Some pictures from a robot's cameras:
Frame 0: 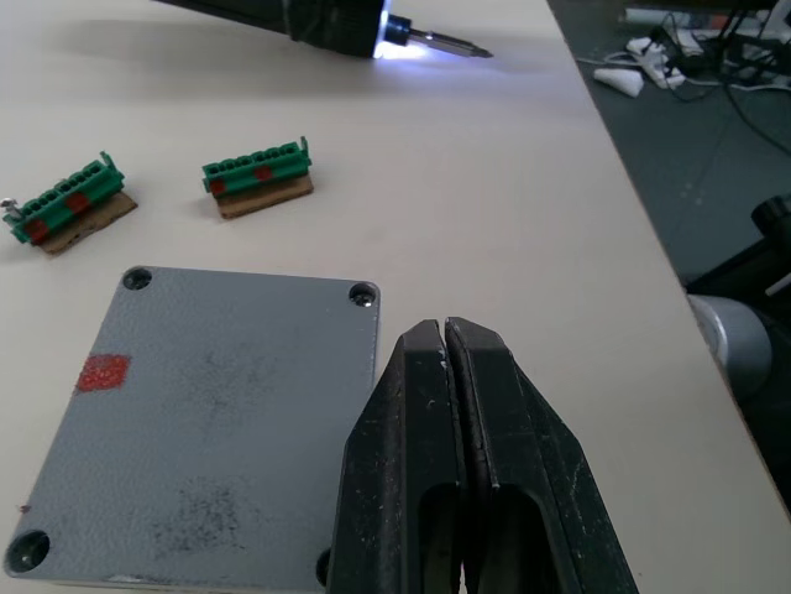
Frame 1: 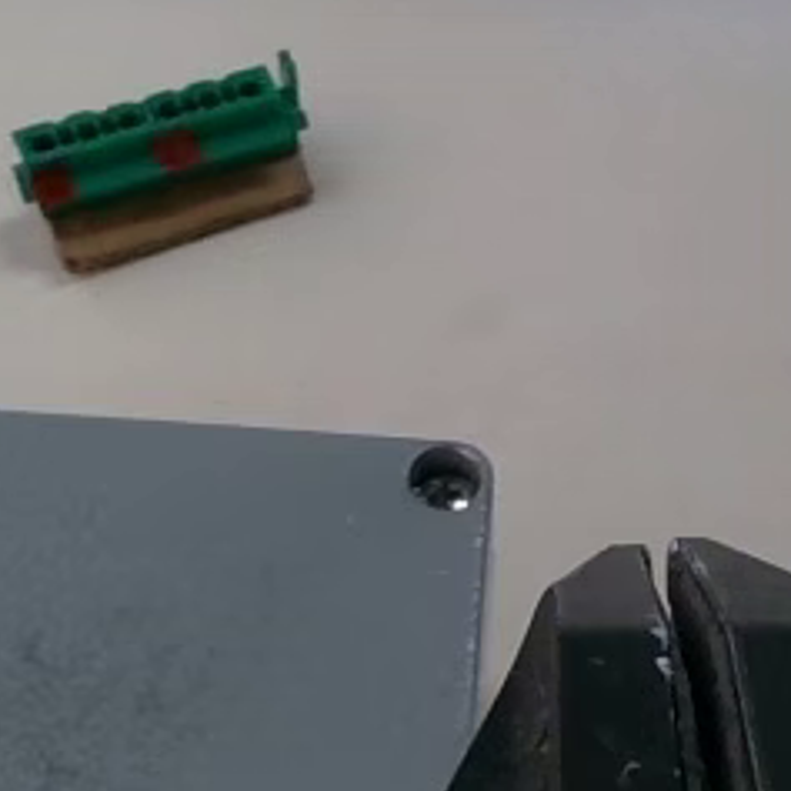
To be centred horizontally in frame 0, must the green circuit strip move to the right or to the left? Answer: right
